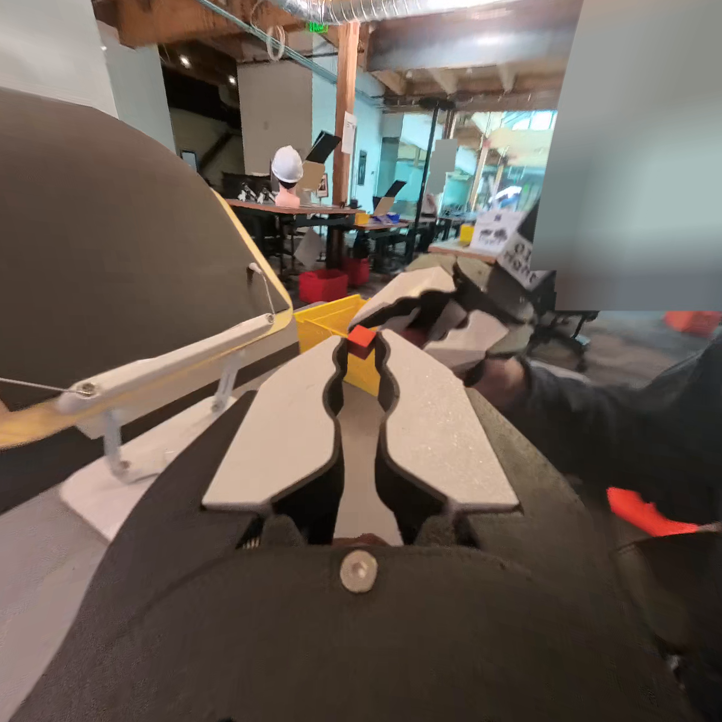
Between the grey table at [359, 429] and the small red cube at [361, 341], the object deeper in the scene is the grey table.
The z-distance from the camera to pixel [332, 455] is 7.3cm.
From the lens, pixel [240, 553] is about 5.1cm away.
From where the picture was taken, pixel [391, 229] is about 398.2cm away.
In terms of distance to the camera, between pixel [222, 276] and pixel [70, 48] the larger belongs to pixel [70, 48].
